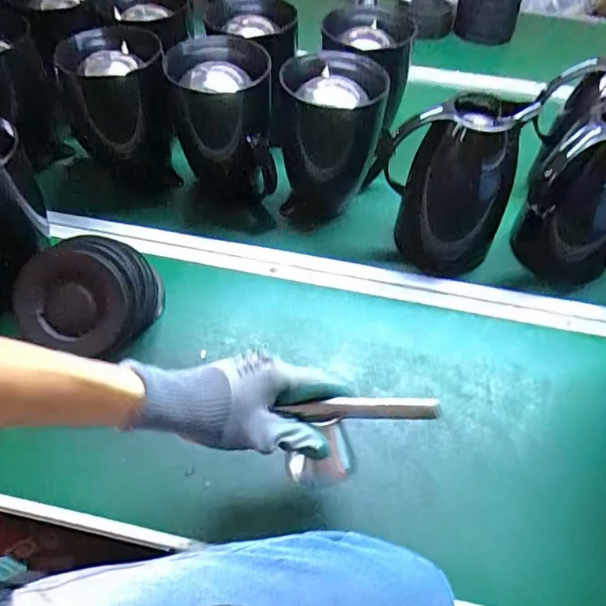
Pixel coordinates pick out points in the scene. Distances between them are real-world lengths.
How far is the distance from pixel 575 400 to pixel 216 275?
438 mm

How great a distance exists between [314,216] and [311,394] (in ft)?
1.266

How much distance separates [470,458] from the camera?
1.781 feet

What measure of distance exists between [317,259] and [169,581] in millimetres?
417

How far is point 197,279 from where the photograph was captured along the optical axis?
0.681 meters

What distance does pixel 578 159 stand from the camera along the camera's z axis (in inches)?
23.63

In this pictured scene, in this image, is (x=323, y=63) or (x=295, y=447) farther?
(x=323, y=63)

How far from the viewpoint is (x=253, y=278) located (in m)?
0.680

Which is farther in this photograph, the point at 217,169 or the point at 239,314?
the point at 217,169

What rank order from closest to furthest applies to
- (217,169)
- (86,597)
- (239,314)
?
(86,597) → (239,314) → (217,169)

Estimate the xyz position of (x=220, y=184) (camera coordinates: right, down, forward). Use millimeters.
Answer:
(-122, -176, 802)

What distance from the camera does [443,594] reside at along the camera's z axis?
36.3cm

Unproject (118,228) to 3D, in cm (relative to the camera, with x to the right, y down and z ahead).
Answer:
(-24.5, -9.9, 71.3)

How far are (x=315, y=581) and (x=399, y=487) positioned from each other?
19.4 cm

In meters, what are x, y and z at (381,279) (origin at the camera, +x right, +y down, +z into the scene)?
(0.100, -0.030, 0.680)

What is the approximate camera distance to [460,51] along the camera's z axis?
1.141 metres

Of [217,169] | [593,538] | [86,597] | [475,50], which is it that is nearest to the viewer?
[86,597]

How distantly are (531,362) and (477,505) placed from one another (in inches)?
7.01

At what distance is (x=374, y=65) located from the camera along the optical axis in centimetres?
68.9

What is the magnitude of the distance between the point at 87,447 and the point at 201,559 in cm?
19.6

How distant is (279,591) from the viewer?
0.348 meters

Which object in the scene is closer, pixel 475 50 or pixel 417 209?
pixel 417 209

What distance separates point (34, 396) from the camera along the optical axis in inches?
14.04
